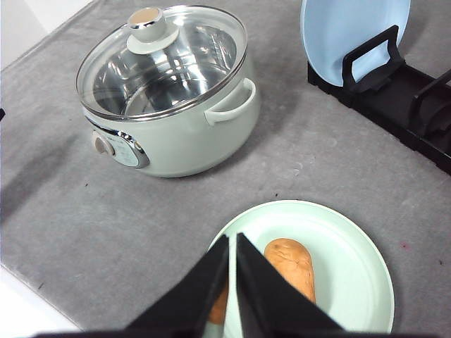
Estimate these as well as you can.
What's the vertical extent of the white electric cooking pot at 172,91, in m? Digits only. 0.189
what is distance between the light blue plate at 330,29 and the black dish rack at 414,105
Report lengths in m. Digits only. 0.166
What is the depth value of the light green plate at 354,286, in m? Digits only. 0.340
